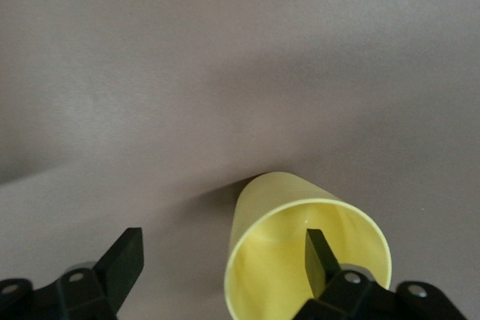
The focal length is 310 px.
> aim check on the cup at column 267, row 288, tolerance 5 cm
yes
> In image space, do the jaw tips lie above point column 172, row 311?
yes
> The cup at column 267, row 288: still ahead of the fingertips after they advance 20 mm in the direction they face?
no
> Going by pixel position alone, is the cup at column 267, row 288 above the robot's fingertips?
no
